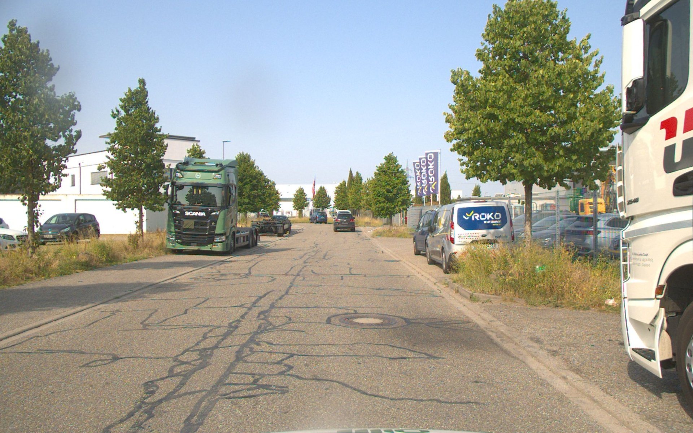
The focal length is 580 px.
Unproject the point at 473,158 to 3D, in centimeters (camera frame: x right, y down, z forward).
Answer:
(230, -99, 1104)

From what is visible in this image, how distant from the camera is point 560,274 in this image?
9576 mm

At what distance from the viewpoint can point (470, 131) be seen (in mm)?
10696

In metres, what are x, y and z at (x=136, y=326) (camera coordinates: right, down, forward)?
(-3.02, 1.52, 8.17)

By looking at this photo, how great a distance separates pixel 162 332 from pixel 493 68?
7485 mm

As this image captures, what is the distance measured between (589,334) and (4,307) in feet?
29.9

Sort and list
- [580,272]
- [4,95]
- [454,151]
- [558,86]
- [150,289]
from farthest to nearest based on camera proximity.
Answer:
[4,95] → [150,289] → [454,151] → [558,86] → [580,272]

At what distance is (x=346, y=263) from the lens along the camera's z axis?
18.8m

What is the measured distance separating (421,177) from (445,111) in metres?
35.6

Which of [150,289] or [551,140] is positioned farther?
[150,289]

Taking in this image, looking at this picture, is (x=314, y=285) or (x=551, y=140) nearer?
(x=551, y=140)

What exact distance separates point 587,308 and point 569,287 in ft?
3.12

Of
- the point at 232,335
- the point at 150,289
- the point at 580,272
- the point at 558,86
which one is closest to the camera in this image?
the point at 232,335

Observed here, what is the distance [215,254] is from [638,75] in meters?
21.0

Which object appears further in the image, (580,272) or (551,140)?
(551,140)

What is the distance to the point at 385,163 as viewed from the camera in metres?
43.2

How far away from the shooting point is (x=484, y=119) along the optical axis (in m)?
11.3

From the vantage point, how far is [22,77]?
48.2ft

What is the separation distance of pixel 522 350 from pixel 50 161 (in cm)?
1289

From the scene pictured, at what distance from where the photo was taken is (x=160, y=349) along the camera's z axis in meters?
6.67

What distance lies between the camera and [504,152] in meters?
10.6

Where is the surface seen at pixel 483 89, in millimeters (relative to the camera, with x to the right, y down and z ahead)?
(2393, -2146, 10593)

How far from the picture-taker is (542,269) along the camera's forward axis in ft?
31.8
